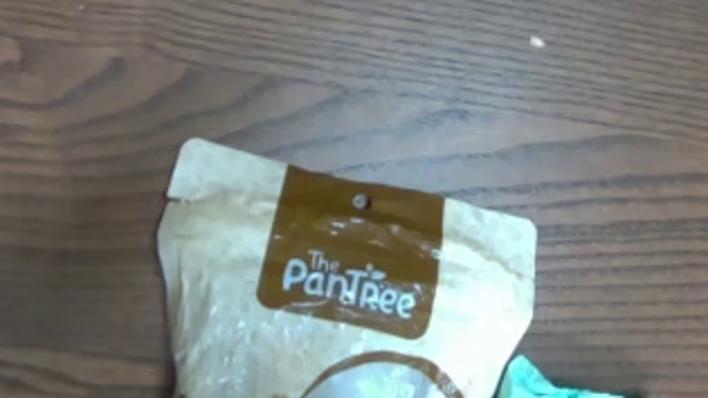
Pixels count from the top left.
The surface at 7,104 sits 11.8 inches from the camera.
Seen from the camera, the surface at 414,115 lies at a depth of 12.6 inches.
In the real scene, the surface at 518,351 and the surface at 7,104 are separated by 9.4 inches, point to point.
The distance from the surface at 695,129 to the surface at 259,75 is 8.0 inches.
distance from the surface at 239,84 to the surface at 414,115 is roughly 3.0 inches
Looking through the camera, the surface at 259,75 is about 12.3 inches away.
